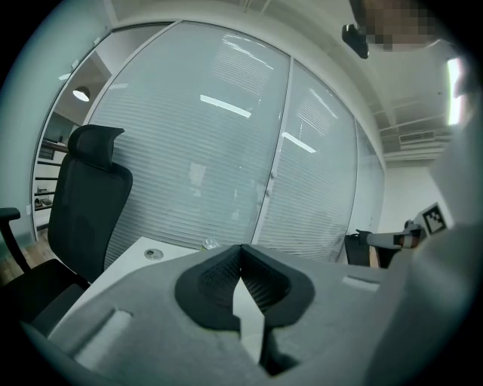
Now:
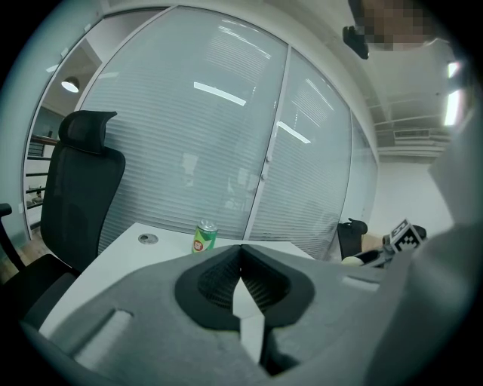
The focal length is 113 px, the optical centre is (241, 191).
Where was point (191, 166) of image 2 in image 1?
[197, 179]
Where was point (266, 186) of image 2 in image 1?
[272, 197]
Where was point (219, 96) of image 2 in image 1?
[224, 108]
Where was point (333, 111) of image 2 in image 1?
[337, 119]
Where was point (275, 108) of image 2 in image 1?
[280, 119]
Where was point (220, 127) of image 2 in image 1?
[226, 139]
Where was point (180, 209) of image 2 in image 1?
[186, 220]
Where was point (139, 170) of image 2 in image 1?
[147, 185]
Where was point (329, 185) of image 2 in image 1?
[336, 194]
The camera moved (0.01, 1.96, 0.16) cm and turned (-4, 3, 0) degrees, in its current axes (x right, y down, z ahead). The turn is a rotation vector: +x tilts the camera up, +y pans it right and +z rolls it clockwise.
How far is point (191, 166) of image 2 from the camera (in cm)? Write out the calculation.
In image 1: (197, 179)
Lens distortion: small
Without the rotation = (197, 179) rotated by (4, -3, 0) degrees = (190, 171)
Shift in y = 171 - 166 = 5 px, too small to triangulate
Estimated depth ≈ 45.9 cm
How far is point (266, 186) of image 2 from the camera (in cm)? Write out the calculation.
In image 1: (272, 197)
Lens distortion: small
Without the rotation = (272, 197) rotated by (4, -3, 0) degrees = (266, 189)
Shift in y = 189 - 186 = 3 px, too small to triangulate
Estimated depth ≈ 59.3 cm
